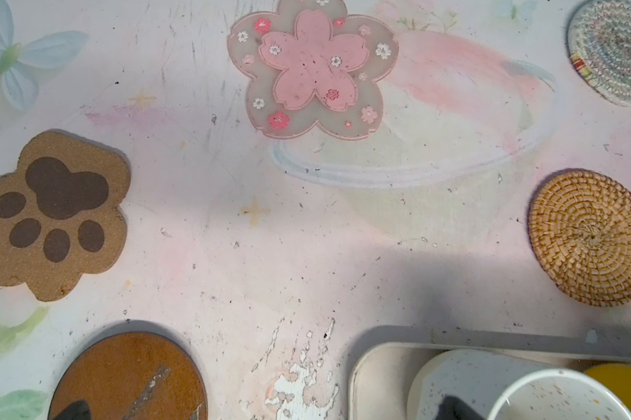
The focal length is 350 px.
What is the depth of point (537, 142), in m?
0.31
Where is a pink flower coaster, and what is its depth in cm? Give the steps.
Position in the image: (314, 55)
Opposite edges: (231, 59), (395, 61)
Span in the image = √((395 - 231)² + (61 - 59)²) = 164 px
True span ≈ 15.1 cm
Distance from the camera = focal length · true span / span in the image = 350 · 15.1 / 164 = 32.2 cm
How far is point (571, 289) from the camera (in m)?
0.28
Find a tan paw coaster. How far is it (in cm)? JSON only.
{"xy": [47, 214], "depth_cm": 27.7}
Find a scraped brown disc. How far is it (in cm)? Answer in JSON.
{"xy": [134, 376], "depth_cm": 25.0}
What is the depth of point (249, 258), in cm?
28.0
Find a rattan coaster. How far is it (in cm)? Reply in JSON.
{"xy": [593, 236], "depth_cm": 29.4}
